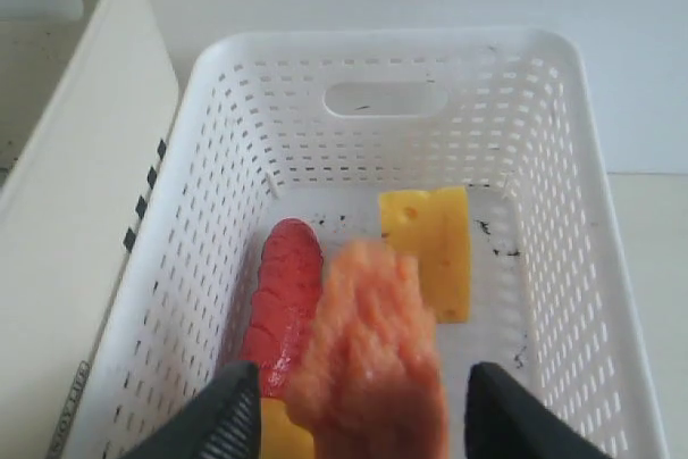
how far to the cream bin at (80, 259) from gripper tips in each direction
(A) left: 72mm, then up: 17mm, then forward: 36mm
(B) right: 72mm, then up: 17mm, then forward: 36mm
A
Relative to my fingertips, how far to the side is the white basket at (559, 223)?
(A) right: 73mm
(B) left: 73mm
A
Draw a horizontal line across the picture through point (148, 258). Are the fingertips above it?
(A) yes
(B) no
B
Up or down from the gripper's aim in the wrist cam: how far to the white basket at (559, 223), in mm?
Up: 9mm
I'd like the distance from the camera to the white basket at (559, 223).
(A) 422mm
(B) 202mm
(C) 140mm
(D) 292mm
B
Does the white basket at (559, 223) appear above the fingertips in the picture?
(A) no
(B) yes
B
